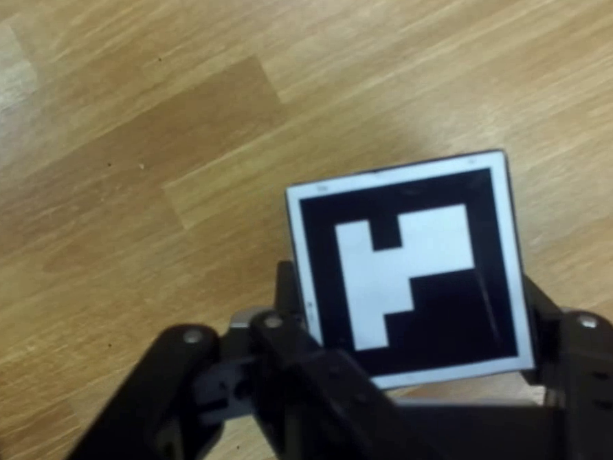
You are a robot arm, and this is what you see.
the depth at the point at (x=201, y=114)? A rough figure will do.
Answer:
18 cm
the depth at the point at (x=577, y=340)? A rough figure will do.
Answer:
11 cm
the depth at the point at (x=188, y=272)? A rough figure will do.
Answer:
18 cm
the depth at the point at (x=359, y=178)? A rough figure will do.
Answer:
12 cm
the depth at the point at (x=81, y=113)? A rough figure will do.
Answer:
18 cm
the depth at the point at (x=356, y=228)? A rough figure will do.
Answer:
12 cm
